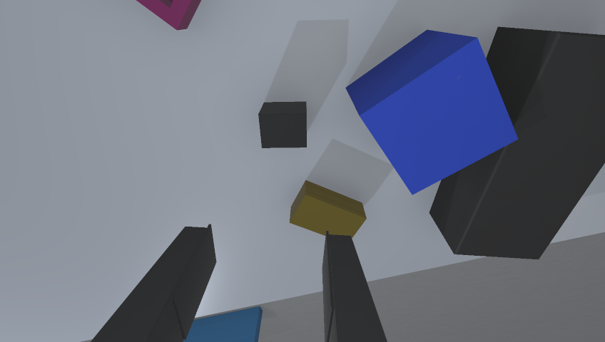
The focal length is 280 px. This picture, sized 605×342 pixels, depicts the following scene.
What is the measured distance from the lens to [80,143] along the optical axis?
8.49 inches

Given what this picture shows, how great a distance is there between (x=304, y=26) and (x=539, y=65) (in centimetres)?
12.7

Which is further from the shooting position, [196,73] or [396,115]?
[196,73]

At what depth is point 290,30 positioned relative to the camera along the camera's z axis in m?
0.174

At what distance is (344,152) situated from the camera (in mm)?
216

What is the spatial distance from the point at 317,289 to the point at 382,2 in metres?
0.262

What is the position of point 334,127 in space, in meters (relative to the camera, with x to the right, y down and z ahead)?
(0.023, -0.032, 0.206)

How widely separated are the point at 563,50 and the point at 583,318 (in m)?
1.809

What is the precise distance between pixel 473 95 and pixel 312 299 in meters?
1.284

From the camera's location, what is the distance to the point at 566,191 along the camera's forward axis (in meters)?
0.171

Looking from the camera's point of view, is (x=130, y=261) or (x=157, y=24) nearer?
(x=157, y=24)

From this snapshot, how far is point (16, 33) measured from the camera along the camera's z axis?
0.583 feet

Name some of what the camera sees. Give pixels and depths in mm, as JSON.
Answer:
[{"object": "block", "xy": [433, 107], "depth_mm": 137}]

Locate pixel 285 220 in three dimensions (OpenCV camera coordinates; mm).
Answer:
(-15, 44, 250)

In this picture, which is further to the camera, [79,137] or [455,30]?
[79,137]

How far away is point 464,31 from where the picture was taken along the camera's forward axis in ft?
0.568

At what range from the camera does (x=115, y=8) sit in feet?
0.558

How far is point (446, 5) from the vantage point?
166 mm
